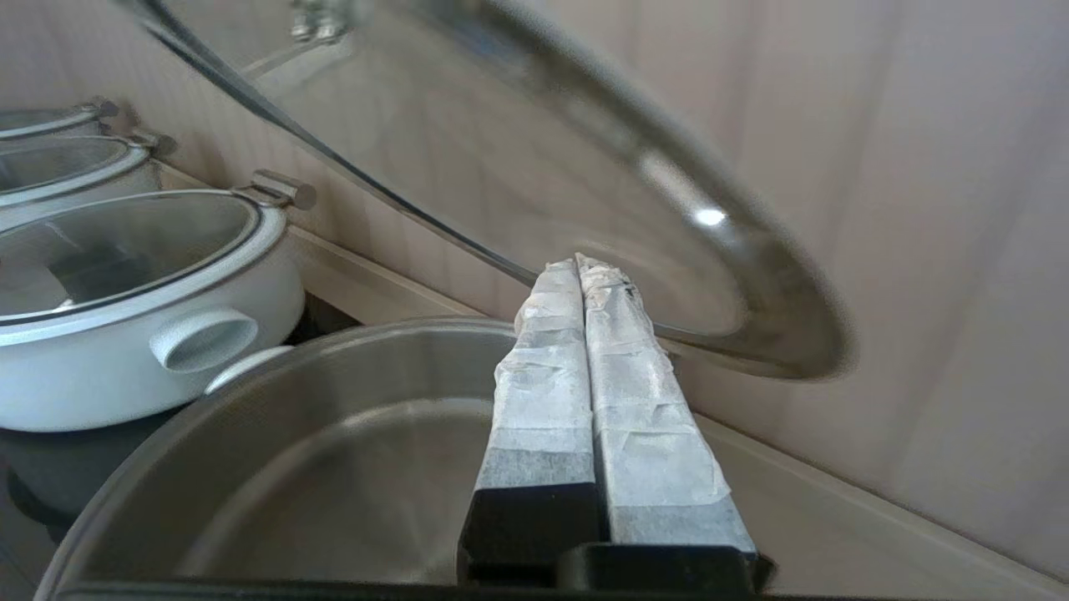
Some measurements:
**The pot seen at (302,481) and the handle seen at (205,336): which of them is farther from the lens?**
handle

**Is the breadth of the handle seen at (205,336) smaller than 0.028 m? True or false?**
false

